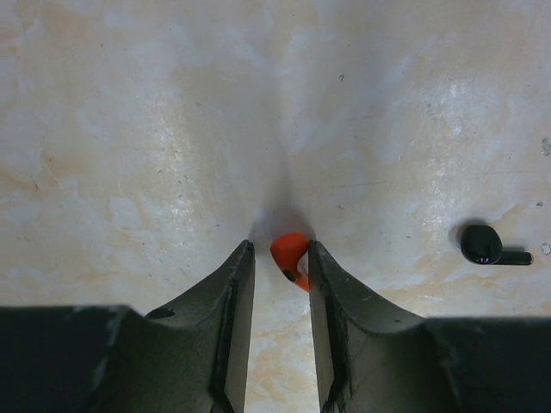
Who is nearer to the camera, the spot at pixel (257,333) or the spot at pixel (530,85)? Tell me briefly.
The spot at pixel (530,85) sits closer.
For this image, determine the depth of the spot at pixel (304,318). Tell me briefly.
The depth is 168 mm.
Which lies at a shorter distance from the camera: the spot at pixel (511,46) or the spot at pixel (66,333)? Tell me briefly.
The spot at pixel (66,333), it seems.
